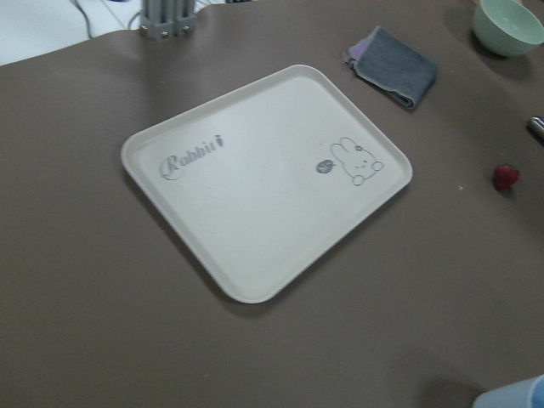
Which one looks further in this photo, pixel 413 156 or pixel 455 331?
pixel 413 156

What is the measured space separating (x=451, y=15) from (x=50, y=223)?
72.3 centimetres

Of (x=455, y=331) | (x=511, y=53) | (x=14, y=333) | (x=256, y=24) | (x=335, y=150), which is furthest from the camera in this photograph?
(x=511, y=53)

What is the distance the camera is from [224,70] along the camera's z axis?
1.724 feet

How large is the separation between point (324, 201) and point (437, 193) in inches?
6.27

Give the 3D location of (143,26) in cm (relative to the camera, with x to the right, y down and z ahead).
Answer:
(-16.5, -23.0, 50.5)

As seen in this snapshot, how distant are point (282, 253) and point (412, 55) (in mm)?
408

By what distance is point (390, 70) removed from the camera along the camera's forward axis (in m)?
0.598

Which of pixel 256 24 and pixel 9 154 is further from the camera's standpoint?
pixel 256 24

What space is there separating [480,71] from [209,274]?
54.9 cm

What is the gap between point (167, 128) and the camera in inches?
18.15

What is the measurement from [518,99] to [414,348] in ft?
1.539

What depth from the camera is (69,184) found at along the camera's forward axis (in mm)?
409

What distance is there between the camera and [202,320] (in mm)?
379

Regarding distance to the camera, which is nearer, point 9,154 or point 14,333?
point 14,333

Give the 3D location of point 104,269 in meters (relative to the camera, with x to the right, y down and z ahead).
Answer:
(-0.162, 0.061, 0.379)

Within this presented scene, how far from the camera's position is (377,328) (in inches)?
16.26

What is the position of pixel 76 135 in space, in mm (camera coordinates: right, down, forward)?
(-216, -78, 436)

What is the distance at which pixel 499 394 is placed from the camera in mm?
365

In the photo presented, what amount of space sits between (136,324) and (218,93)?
29.6 cm

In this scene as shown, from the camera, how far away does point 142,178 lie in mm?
425

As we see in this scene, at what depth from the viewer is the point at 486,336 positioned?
43.7cm

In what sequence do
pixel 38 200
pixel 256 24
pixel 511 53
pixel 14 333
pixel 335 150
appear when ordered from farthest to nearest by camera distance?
pixel 511 53, pixel 256 24, pixel 335 150, pixel 38 200, pixel 14 333
